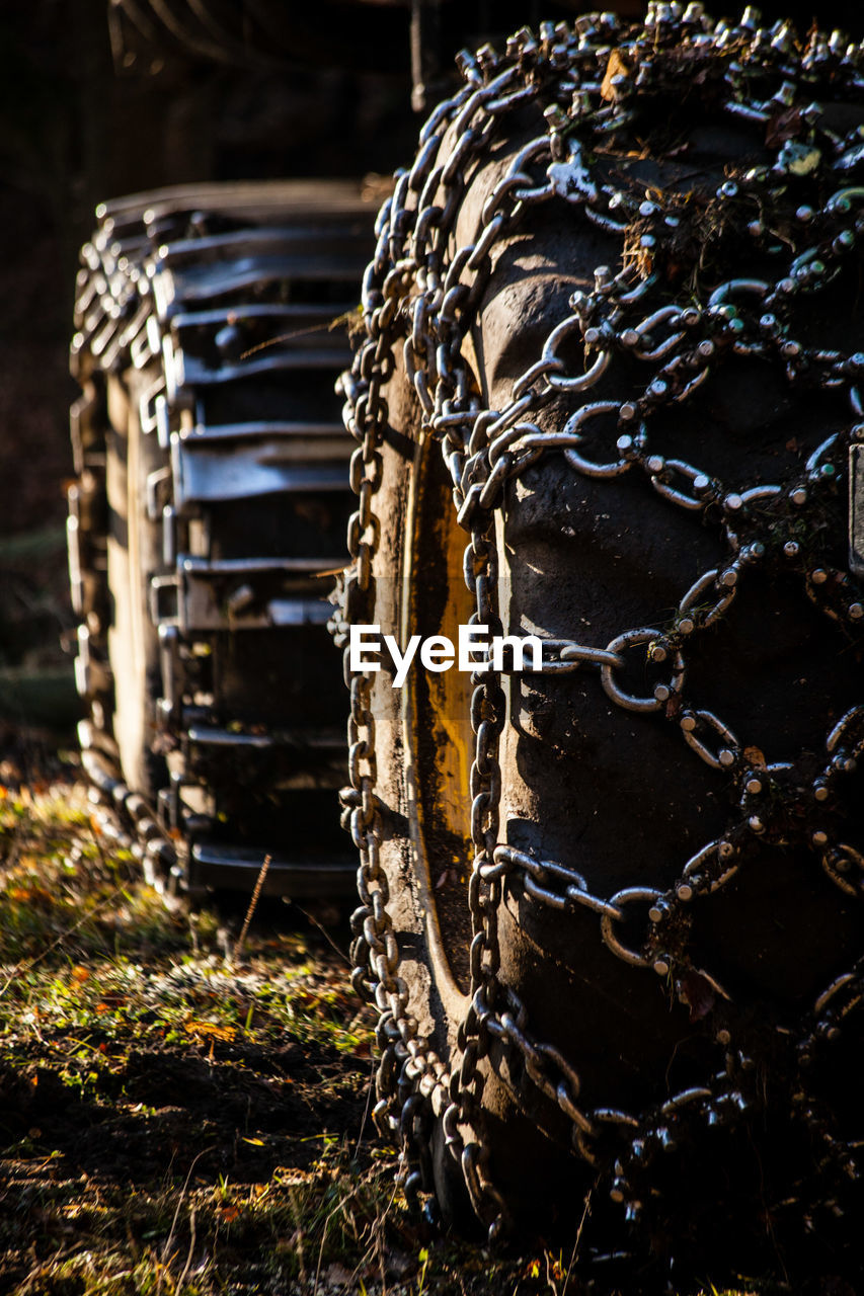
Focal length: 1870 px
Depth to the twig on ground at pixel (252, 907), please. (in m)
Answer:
about 3.176 m
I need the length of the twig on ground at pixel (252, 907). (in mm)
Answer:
about 196 mm
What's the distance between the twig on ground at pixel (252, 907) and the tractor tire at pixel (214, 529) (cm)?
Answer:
about 65.8 cm
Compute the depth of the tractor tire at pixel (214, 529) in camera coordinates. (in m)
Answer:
about 3.261 m
